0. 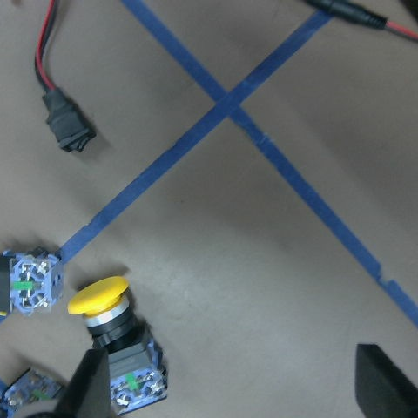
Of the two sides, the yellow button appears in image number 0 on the left.
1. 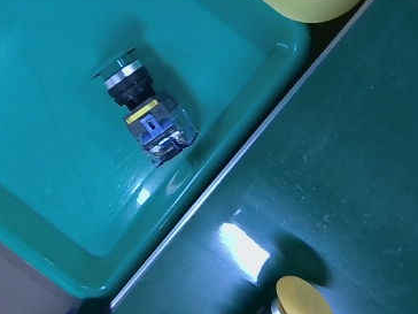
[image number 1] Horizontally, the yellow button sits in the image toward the right.
